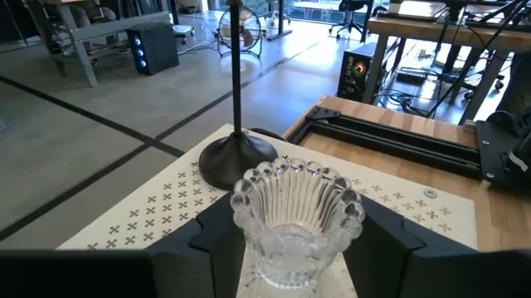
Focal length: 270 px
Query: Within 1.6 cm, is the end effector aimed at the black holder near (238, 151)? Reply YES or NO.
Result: NO
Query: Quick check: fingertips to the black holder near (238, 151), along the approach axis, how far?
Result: Looks like 11 cm.
